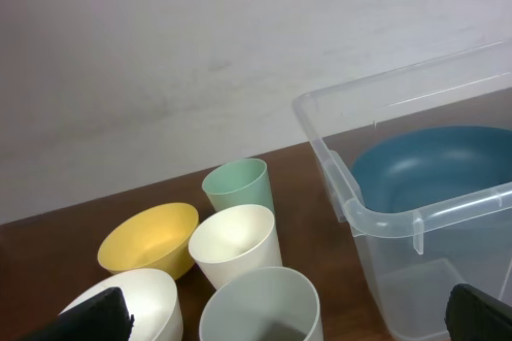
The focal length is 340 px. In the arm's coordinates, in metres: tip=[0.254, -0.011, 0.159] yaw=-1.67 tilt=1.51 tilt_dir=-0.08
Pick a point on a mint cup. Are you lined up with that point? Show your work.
Mint cup: pixel (234, 179)
Spot straight below the gripper: below the picture
Gap right in the picture ≈ -0.093 m
Gap up in the picture ≈ 0.285 m
Picture right, in the arm's axes = (cos(yaw), sin(yaw)) = (cos(-1.67), sin(-1.67)) = (-0.099, -0.995)
Picture up, in the arm's axes = (-sin(yaw), cos(yaw)) = (0.995, -0.099)
Move = gap right * picture right + gap up * picture up = -0.093 * (-0.099, -0.995) + 0.285 * (0.995, -0.099) = (0.293, 0.064) m
Target = tip + move = (0.254, -0.011) + (0.293, 0.064) = (0.547, 0.053) m
Length of the move = sqrt(0.293^2 + 0.064^2) = 0.300 m
Lined up (within 0.02 m)? 0.300 >= 0.02, so no
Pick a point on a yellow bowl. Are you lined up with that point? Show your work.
Yellow bowl: pixel (144, 243)
Spot straight below the gripper: below the picture
Gap right in the picture ≈ -0.230 m
Gap up in the picture ≈ 0.270 m
Picture right, in the arm's axes = (cos(yaw), sin(yaw)) = (cos(-1.67), sin(-1.67)) = (-0.099, -0.995)
Picture up, in the arm's axes = (-sin(yaw), cos(yaw)) = (0.995, -0.099)
Move = gap right * picture right + gap up * picture up = -0.230 * (-0.099, -0.995) + 0.270 * (0.995, -0.099) = (0.291, 0.202) m
Target = tip + move = (0.254, -0.011) + (0.291, 0.202) = (0.545, 0.191) m
Length of the move = sqrt(0.291^2 + 0.202^2) = 0.354 m
Lined up (within 0.02 m)? 0.354 >= 0.02, so no
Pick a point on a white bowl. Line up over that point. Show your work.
White bowl: pixel (147, 284)
Spot straight below the gripper: below the picture
Gap right in the picture ≈ -0.176 m
Gap up in the picture ≈ 0.169 m
Picture right, in the arm's axes = (cos(yaw), sin(yaw)) = (cos(-1.67), sin(-1.67)) = (-0.099, -0.995)
Picture up, in the arm's axes = (-sin(yaw), cos(yaw)) = (0.995, -0.099)
Move = gap right * picture right + gap up * picture up = -0.176 * (-0.099, -0.995) + 0.169 * (0.995, -0.099) = (0.186, 0.158) m
Target = tip + move = (0.254, -0.011) + (0.186, 0.158) = (0.440, 0.147) m
Length of the move = sqrt(0.186^2 + 0.158^2) = 0.244 m
Lined up to begin with (within 0.02 m)? 0.244 >= 0.02, so no
